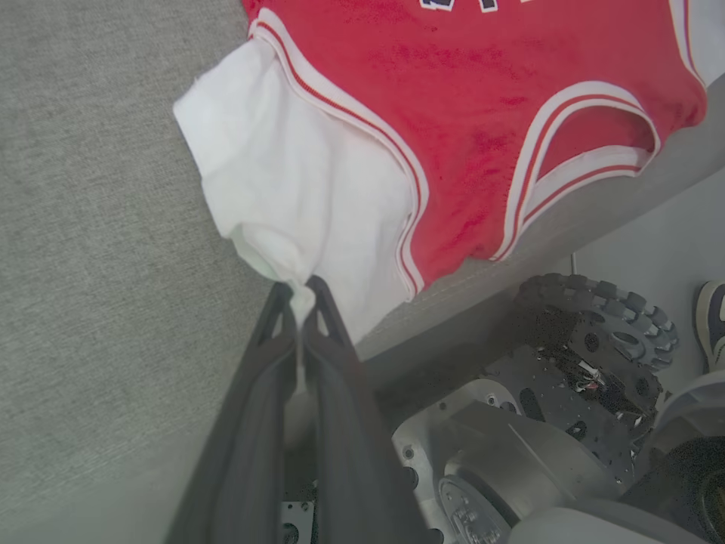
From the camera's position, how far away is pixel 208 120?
0.496 feet

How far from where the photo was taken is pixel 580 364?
519 millimetres

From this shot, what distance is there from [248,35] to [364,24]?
0.06 metres

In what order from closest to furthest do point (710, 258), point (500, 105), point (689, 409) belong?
point (500, 105), point (689, 409), point (710, 258)

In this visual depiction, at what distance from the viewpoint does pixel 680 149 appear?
327 millimetres

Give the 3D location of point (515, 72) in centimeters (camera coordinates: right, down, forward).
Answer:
(9.1, -12.0, 22.7)

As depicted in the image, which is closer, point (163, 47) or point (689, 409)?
point (163, 47)

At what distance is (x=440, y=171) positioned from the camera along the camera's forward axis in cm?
20.7

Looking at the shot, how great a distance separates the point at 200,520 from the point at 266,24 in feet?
0.63

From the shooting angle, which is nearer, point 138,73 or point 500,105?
point 138,73

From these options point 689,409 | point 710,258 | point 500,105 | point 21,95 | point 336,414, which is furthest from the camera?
point 710,258

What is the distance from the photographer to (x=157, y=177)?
0.15 m

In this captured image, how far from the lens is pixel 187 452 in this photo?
175 millimetres

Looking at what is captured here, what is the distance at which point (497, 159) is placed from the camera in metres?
0.22

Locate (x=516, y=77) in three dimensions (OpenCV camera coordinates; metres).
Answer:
(0.092, -0.117, 0.228)

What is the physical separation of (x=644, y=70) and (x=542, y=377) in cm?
36.9

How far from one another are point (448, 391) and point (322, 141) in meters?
0.36

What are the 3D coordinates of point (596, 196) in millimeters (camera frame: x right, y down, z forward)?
(173, -56, 291)

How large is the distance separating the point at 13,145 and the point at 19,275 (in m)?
0.05

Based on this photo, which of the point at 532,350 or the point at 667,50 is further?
the point at 532,350

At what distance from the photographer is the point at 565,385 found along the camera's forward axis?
52.2 centimetres

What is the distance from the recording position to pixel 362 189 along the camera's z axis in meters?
0.18

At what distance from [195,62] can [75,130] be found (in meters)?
0.06
